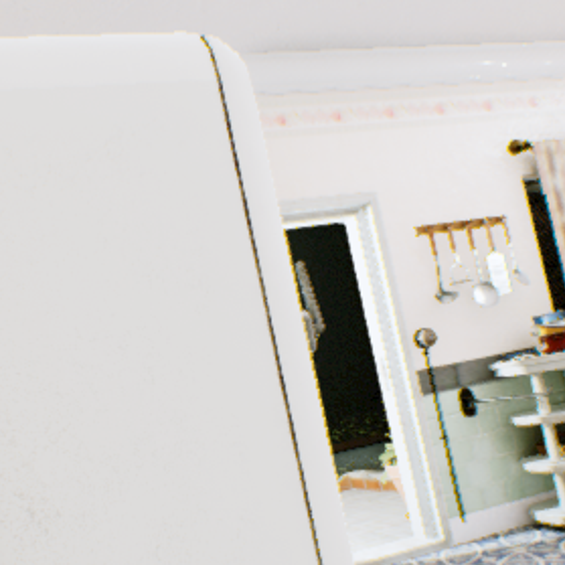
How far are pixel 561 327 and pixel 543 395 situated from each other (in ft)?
1.60

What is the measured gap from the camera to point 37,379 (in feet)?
3.88

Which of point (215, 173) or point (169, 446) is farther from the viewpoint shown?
point (215, 173)

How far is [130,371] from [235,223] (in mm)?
408

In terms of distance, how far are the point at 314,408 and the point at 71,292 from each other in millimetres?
599

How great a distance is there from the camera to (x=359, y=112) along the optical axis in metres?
4.65

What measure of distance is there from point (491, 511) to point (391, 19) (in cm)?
311

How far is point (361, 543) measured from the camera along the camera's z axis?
445 cm

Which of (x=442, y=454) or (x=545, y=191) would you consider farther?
(x=545, y=191)

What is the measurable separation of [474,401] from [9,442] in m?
3.71

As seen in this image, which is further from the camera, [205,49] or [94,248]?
[205,49]

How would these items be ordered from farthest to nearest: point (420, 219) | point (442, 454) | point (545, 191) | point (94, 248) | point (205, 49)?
point (545, 191) > point (420, 219) > point (442, 454) > point (205, 49) > point (94, 248)

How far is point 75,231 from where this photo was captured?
4.23 feet

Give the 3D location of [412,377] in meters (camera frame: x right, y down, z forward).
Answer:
(0.78, 0.64, 4.32)

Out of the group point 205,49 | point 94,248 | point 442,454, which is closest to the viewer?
point 94,248

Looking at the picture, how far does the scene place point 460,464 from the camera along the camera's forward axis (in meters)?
4.35

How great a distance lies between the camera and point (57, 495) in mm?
1143

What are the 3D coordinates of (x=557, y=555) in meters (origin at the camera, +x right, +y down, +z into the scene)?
(1.45, 1.50, 3.69)

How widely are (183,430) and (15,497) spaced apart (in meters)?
0.36

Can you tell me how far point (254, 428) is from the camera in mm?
1359

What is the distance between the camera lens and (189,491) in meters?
1.26

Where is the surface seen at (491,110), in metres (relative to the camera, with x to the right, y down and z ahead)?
(1.38, -1.14, 5.16)

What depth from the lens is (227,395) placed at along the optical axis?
135 cm
